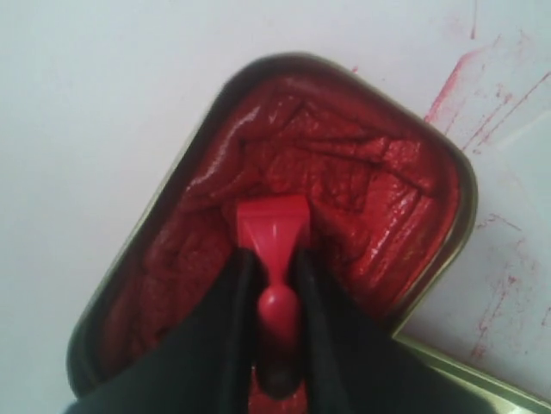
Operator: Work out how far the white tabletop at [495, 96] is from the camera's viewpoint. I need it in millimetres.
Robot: around 157 mm
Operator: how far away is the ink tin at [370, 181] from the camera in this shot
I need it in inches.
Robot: around 5.1 in
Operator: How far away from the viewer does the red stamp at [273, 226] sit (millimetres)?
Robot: around 114 mm
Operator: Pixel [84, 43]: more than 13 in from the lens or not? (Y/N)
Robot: N
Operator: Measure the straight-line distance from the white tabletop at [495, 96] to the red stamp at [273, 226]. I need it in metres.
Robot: around 0.102 m
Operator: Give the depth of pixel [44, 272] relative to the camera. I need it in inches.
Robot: around 6.2 in
